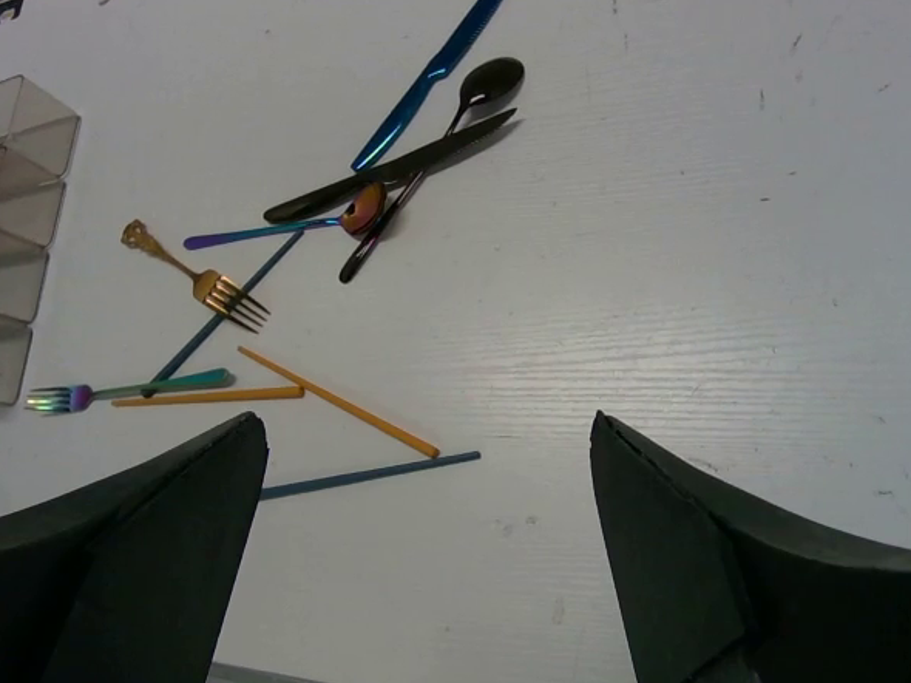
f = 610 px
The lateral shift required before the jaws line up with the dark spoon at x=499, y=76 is 1.5 in right.
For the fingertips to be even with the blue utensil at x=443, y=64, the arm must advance 15.4 in.
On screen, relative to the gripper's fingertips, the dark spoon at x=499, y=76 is higher.
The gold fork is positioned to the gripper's left.
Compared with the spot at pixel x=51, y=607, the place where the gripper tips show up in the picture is higher.
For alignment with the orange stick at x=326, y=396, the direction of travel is left.
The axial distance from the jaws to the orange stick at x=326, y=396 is 6.6 in.
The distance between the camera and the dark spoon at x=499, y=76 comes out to 17.2 in.
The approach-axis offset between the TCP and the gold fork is 10.6 in.
